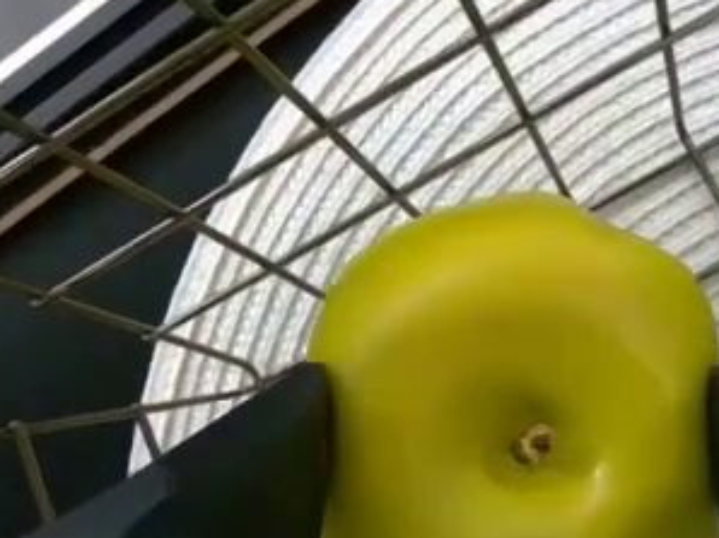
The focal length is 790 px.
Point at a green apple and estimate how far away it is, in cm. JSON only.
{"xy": [515, 469], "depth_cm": 10.3}
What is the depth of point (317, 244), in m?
0.177
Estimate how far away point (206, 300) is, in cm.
18.3
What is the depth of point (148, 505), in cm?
6.6
